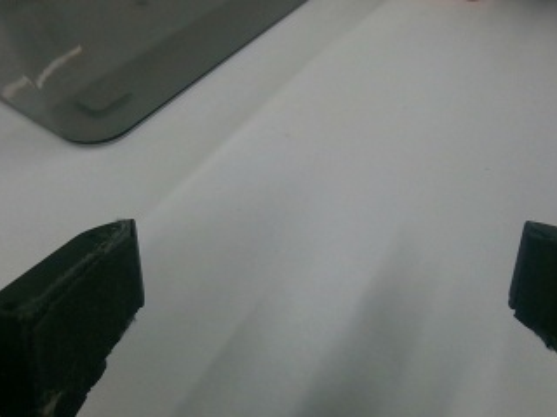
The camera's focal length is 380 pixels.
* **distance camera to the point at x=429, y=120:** 21.1 cm.
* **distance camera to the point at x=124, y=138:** 18.8 cm.
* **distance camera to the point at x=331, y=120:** 20.5 cm.
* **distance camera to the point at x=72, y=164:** 17.6 cm.
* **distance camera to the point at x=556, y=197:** 18.4 cm.
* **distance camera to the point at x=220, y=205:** 16.9 cm.
